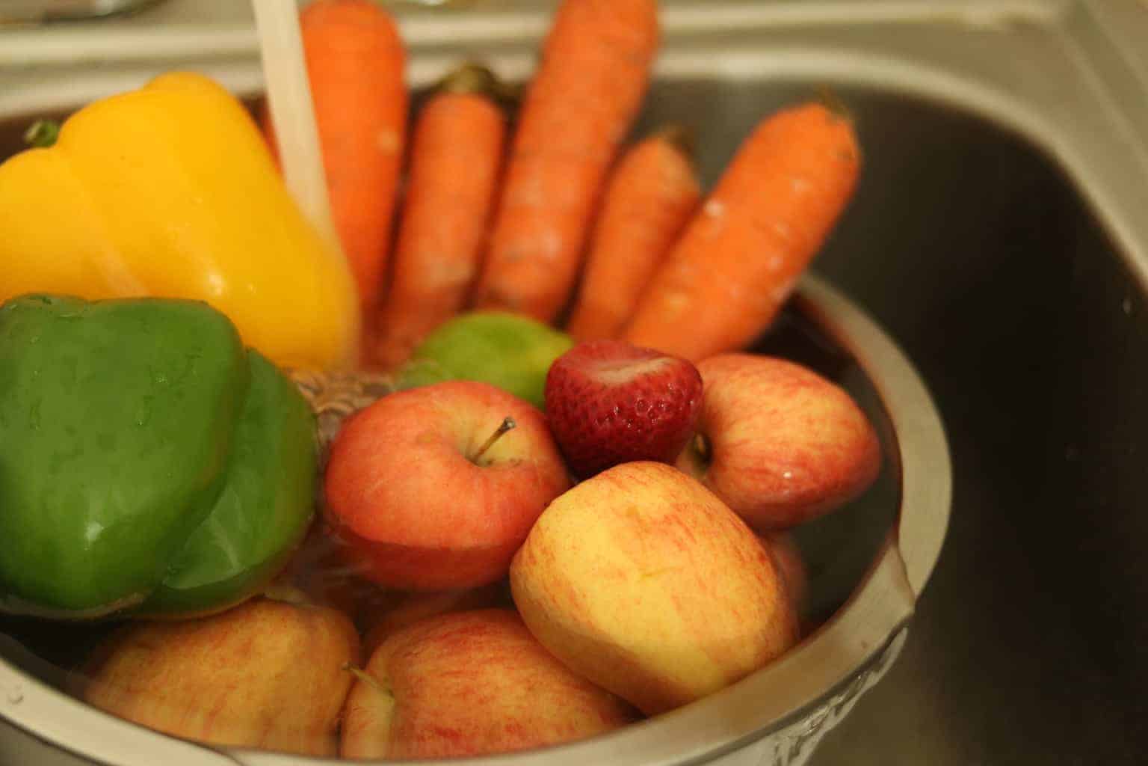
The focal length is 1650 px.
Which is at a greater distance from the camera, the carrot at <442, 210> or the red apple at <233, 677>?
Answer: carrot
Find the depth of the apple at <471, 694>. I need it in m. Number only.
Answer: 0.401
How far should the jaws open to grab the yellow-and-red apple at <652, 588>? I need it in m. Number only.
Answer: 0.069
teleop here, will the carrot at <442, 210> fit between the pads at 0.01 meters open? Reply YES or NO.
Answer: NO.
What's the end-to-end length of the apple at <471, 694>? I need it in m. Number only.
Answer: 0.069
